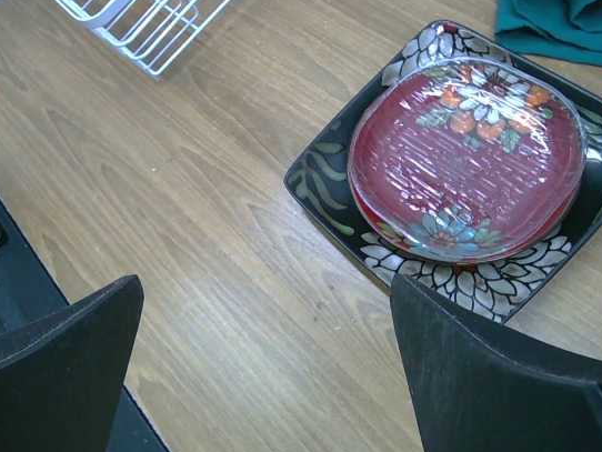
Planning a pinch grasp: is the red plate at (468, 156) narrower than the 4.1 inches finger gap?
nope
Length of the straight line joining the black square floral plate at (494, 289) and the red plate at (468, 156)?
Looks like 3.8 inches.
